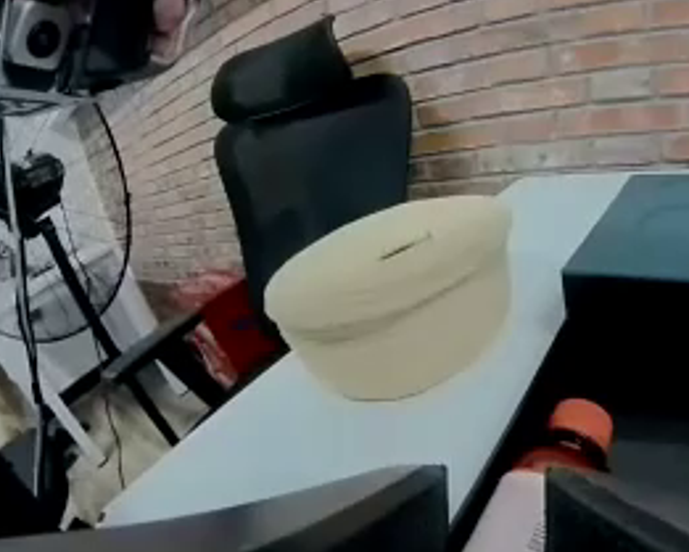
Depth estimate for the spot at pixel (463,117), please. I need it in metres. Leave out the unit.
0.784

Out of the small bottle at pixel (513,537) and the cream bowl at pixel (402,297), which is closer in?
small bottle

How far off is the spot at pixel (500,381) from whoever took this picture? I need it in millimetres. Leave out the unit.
258

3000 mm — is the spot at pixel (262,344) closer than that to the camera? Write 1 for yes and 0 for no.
1

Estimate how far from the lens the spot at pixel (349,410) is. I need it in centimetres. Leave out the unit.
29.3

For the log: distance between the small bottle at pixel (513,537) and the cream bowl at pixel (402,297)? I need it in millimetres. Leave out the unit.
156

